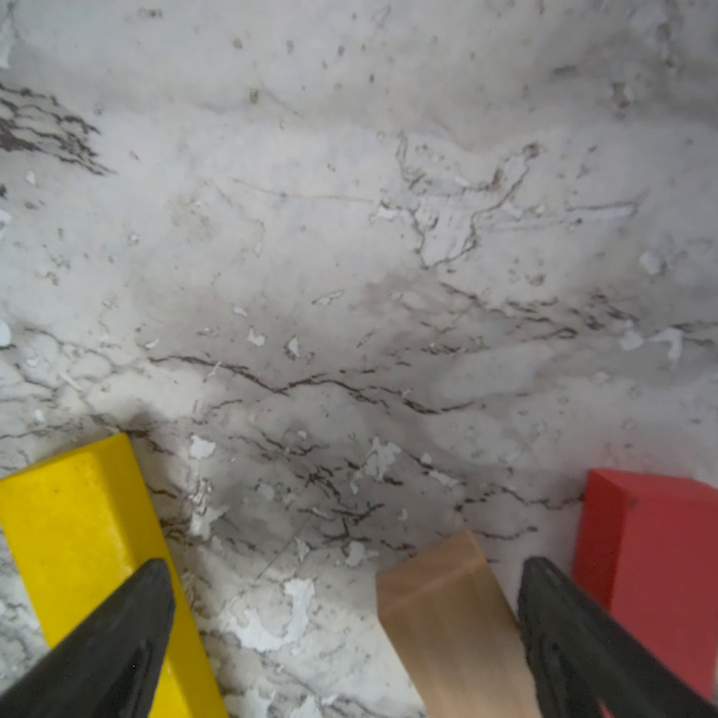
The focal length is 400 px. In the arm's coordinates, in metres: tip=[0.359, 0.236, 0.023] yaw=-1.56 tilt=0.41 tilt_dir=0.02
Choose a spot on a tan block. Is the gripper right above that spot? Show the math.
Tan block: at (448, 610)
Spot straight below the gripper: (337, 550)
Gap right in the picture ≈ 0.026 m
Gap up in the picture ≈ -0.006 m
Picture right, in the arm's axes = (cos(yaw), sin(yaw)) = (cos(-1.56), sin(-1.56)) = (0.011, -1.000)
Picture up, in the arm's axes = (-sin(yaw), cos(yaw)) = (1.000, 0.011)
Move = gap right × picture right + gap up × picture up = 0.026 × (0.011, -1.000) + (-0.006) × (1.000, 0.011) = (-0.006, -0.026) m
Target = tip + move = (0.359, 0.236) + (-0.006, -0.026) = (0.353, 0.210) m
Length of the move = √((-0.006)² + (-0.026)²) = 0.027 m
Lined up (within 0.02 m)? 0.027 ≥ 0.02, so no
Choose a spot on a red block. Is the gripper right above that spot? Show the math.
Red block: at (659, 560)
Spot straight below the gripper: (337, 550)
Gap right in the picture ≈ 0.075 m
Gap up in the picture ≈ 0.006 m (measured parallel to the ground, though from here the point appears below the landing spot)
Picture right, in the arm's axes = (cos(yaw), sin(yaw)) = (cos(-1.56), sin(-1.56)) = (0.011, -1.000)
Picture up, in the arm's axes = (-sin(yaw), cos(yaw)) = (1.000, 0.011)
Move = gap right × picture right + gap up × picture up = 0.075 × (0.011, -1.000) + 0.006 × (1.000, 0.011) = (0.007, -0.075) m
Target = tip + move = (0.359, 0.236) + (0.007, -0.075) = (0.366, 0.161) m
Length of the move = √(0.007² + (-0.075)²) = 0.075 m
Lined up (within 0.02 m)? 0.075 ≥ 0.02, so no
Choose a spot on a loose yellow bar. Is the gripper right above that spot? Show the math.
Loose yellow bar: at (93, 547)
Spot straight below the gripper: (337, 550)
Gap right in the picture ≈ -0.058 m
Gap up in the picture ≈ 0.009 m
Picture right, in the arm's axes = (cos(yaw), sin(yaw)) = (cos(-1.56), sin(-1.56)) = (0.011, -1.000)
Picture up, in the arm's axes = (-sin(yaw), cos(yaw)) = (1.000, 0.011)
Move = gap right × picture right + gap up × picture up = -0.058 × (0.011, -1.000) + 0.009 × (1.000, 0.011) = (0.008, 0.058) m
Target = tip + move = (0.359, 0.236) + (0.008, 0.058) = (0.367, 0.294) m
Length of the move = √(0.008² + 0.058²) = 0.059 m
Lined up (within 0.02 m)? 0.059 ≥ 0.02, so no
